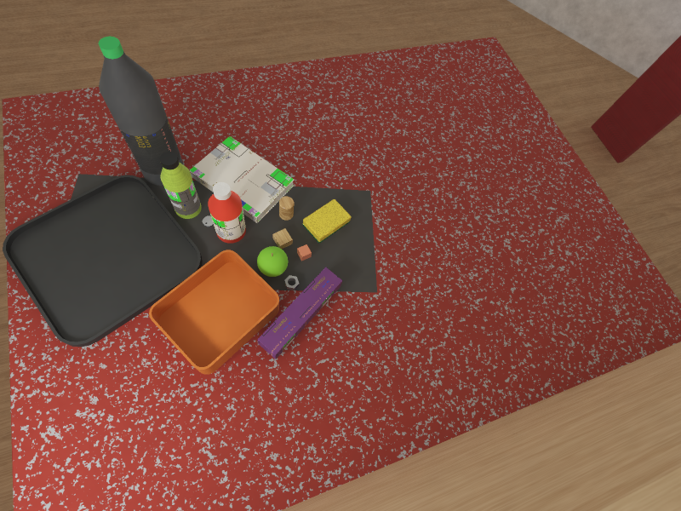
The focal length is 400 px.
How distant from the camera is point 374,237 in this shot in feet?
2.89

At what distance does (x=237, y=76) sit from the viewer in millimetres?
1031

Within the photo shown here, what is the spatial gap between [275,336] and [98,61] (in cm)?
196.0

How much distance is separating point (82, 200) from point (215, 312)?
0.37 metres

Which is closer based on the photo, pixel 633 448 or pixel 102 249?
pixel 633 448

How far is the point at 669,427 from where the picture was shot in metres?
0.33

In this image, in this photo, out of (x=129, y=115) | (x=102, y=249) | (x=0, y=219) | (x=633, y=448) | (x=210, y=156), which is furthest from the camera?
(x=0, y=219)

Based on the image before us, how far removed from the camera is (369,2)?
2.43 m

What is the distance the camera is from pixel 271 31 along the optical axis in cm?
220.5

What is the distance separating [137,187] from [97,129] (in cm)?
19.3

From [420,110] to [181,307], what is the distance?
0.78 meters

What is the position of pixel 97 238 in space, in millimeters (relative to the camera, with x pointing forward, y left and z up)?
(791, 485, 33)

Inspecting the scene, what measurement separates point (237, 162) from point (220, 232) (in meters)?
0.19

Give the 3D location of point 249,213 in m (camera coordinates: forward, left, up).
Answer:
(0.839, 0.192, 0.089)

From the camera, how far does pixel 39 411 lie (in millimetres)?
656

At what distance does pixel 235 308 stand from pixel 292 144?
42.8cm

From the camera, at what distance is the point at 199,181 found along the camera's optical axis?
877 millimetres

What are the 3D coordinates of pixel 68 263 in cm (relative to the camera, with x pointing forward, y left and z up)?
(76.3, 52.3, -1.6)

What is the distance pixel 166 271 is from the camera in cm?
78.2

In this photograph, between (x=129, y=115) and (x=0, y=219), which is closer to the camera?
(x=129, y=115)

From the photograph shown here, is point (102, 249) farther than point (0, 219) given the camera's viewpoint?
No

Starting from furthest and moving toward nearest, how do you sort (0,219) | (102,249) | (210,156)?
(0,219), (210,156), (102,249)

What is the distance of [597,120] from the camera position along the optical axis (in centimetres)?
217.3
